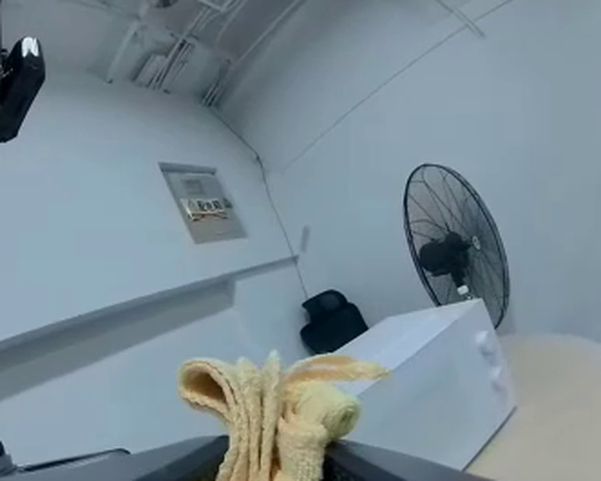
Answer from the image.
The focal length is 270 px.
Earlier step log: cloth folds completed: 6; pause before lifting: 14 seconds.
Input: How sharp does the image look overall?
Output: The image looks rather soft, with little fine detail.
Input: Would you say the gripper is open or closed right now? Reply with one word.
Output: Closed
Input: What's the depth to pixel (525, 310)?
Output: 1.32 m.
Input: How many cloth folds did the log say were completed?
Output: The log said 6 cloth folds were completed.
Input: Is the fan located at (457, 261) more distant from the camera than 0.5 m? Write 1 for yes and 0 for no.
Output: 1
Input: What is the distance between pixel (382, 199) and the fan located at (457, 261), measured point to point?
Output: About 0.72 m, straight-line.
Input: What distance separates pixel (491, 118) from the camera?
Output: Roughly 1.38 m from the viewpoint.
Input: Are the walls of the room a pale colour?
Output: Yes, they are pale.
